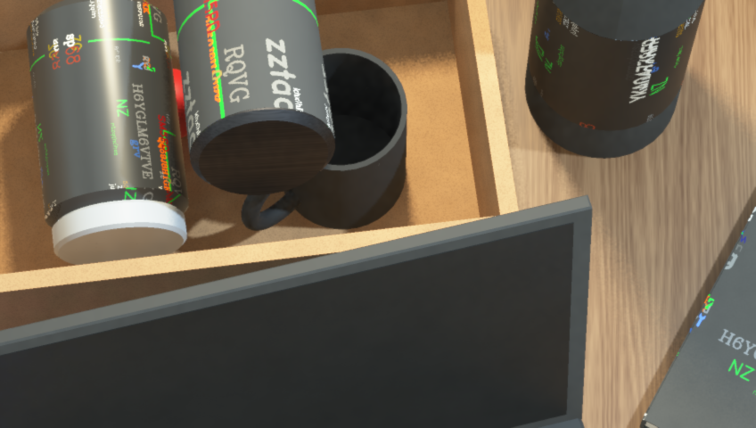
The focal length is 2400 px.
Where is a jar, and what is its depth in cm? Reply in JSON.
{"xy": [107, 130], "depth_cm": 125.7}
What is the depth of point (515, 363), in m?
1.227
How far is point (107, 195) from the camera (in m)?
1.248
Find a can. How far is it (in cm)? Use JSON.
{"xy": [254, 93], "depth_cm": 119.4}
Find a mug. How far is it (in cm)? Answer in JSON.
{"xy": [358, 137], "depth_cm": 136.3}
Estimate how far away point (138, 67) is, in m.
1.275
